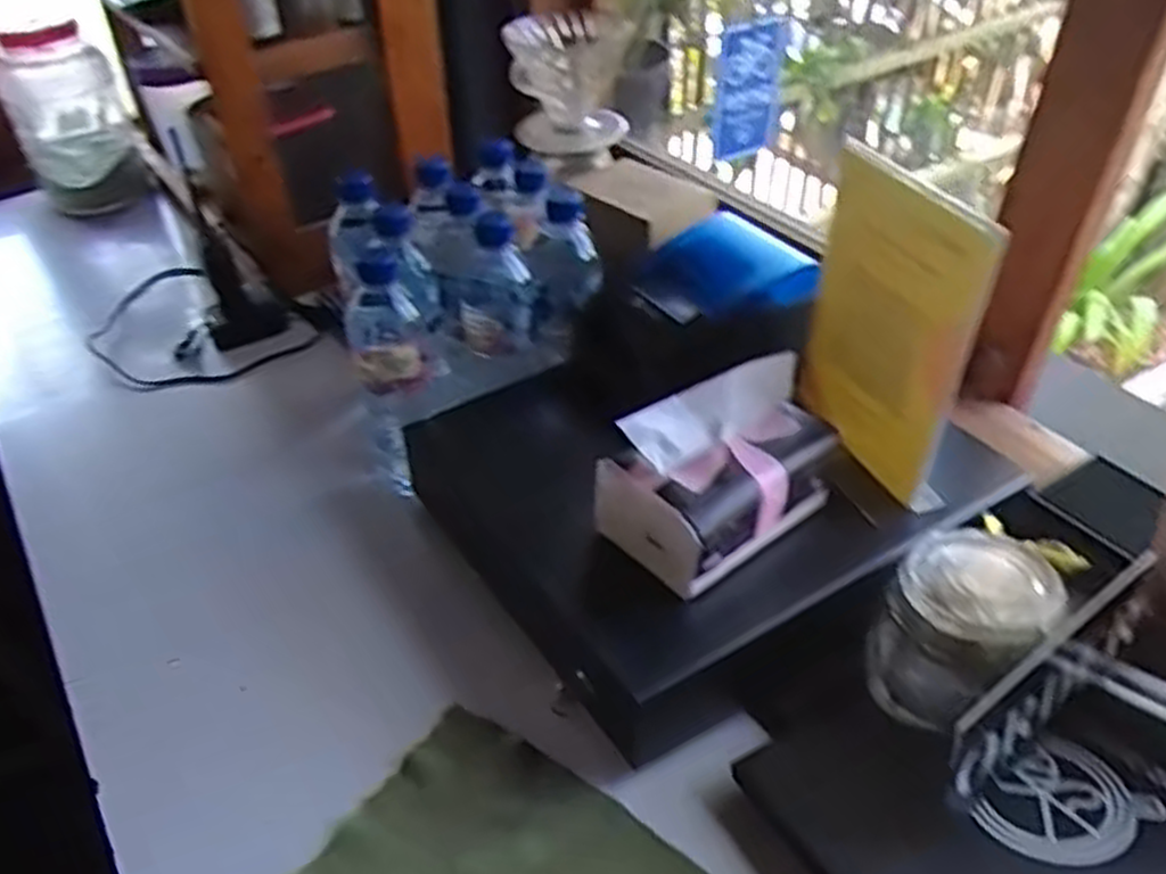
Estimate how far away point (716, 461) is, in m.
0.562
